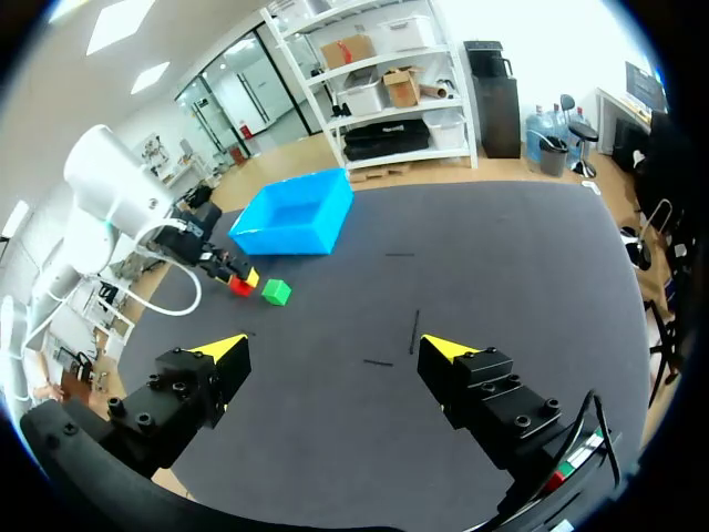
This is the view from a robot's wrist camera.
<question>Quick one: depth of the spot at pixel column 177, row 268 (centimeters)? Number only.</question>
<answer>62.6</answer>
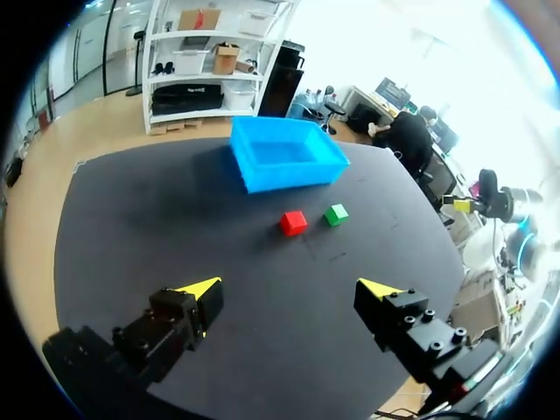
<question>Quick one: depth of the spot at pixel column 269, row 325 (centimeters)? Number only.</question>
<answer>21.7</answer>
